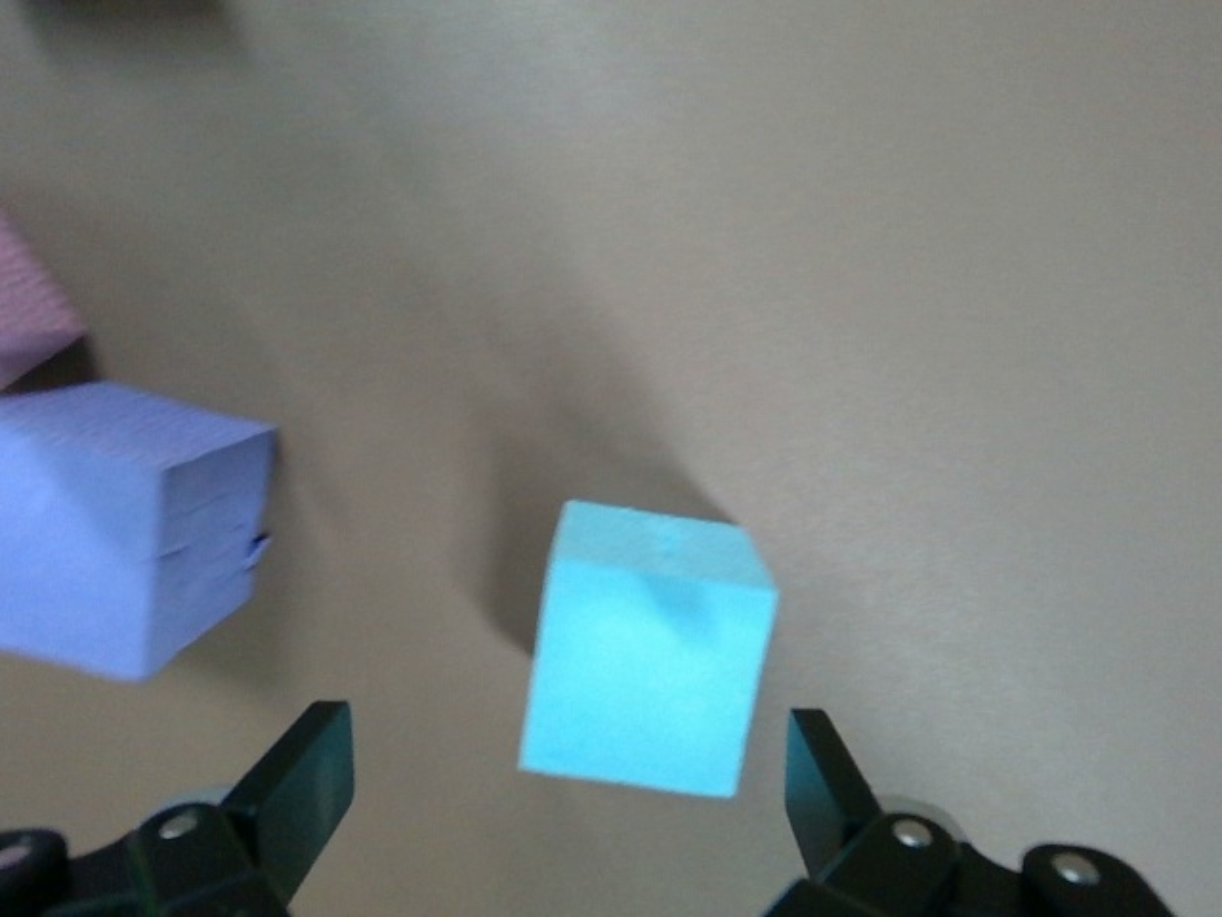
the blue block at (659, 602) how wide
=> 58 mm
I'm trying to figure out if the purple block at (41, 323) or the blue block at (659, 602) is closer to the camera. Which?
=> the blue block
How much is the distance from the blue block at (659, 602) to the purple block at (41, 323)?
=> 201 mm
